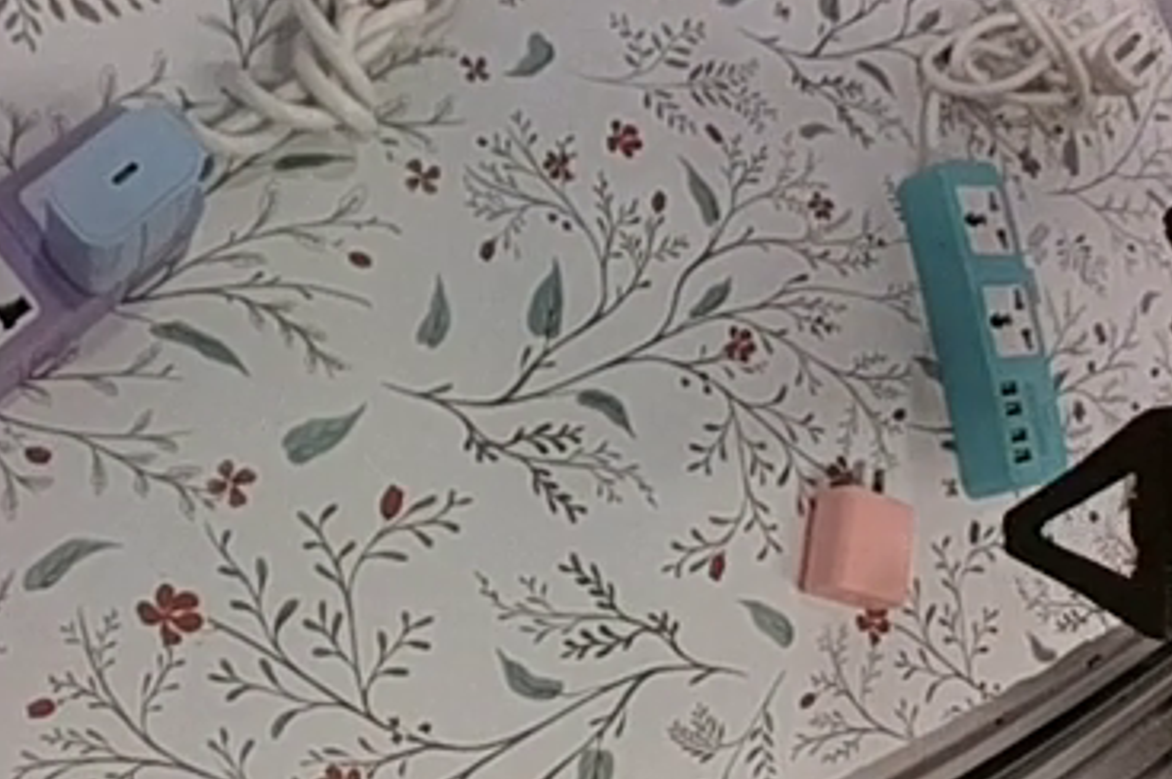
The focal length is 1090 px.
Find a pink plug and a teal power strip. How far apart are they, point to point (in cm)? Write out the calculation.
Pink plug: at (860, 528), depth ≈ 40.5 cm
Teal power strip: at (959, 231), depth ≈ 46.4 cm
Difference across the image ≈ 14.6 cm
Depth difference = 46.4 - 40.5 = 5.9 cm
Straight-line distance = √(difference across the image² + depth difference²) = √(14.6² + 5.9²) = 15.7 cm
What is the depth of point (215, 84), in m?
0.373
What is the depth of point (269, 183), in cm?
37.2
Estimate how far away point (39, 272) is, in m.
0.304
